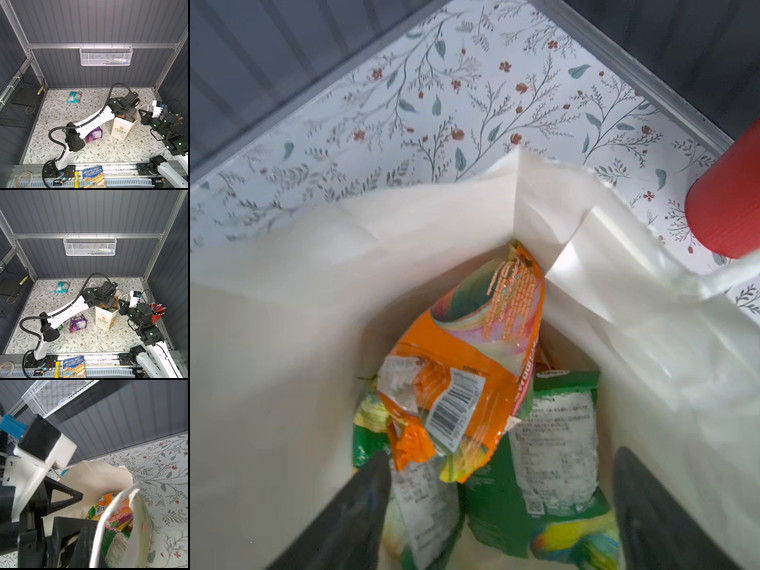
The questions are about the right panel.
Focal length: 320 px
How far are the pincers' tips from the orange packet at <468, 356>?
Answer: 6.4 centimeters.
